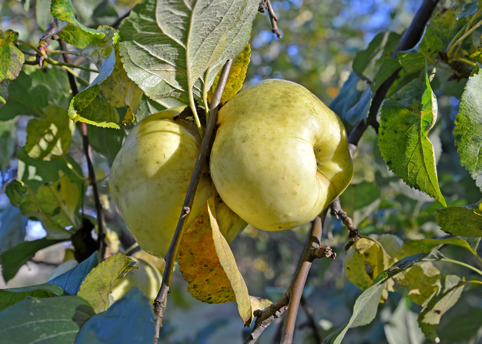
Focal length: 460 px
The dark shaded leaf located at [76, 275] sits 252 millimetres from the camera.
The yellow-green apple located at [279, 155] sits 220 millimetres from the camera.
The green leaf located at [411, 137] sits 239 millimetres from the camera.
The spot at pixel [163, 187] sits 238 millimetres from the camera.
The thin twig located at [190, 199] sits 223 millimetres from the camera.
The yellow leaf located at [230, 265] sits 216 millimetres from the camera.
